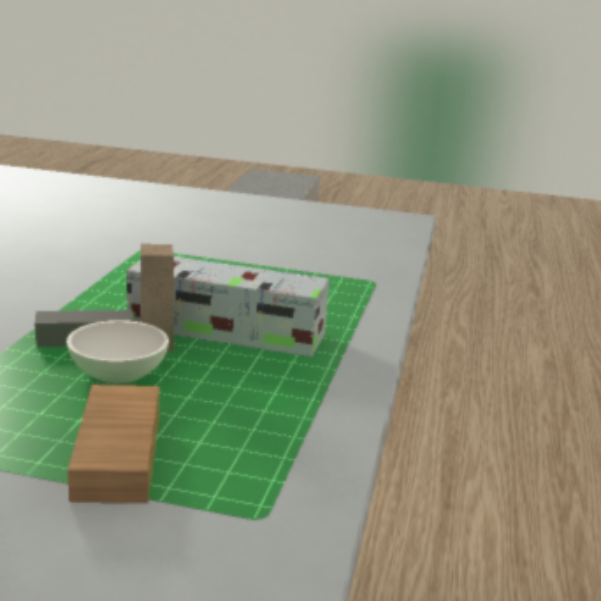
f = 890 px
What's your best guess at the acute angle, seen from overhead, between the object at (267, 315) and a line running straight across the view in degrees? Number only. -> 14
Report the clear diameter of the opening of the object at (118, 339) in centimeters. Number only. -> 8.1
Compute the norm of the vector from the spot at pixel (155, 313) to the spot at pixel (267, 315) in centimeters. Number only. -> 10.5
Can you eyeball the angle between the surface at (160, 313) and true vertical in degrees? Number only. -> 0
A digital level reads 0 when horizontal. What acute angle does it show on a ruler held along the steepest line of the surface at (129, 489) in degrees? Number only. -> 90
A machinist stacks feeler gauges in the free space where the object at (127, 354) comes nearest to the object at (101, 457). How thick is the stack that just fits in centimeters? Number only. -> 3.4
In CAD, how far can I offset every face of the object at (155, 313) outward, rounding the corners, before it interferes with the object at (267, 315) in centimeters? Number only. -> 0.8
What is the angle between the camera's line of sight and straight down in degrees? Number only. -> 69
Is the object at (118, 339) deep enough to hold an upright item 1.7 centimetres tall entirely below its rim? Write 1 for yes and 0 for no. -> 1
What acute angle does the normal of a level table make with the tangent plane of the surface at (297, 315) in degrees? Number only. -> 0
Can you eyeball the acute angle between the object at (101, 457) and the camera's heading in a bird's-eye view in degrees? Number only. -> 6
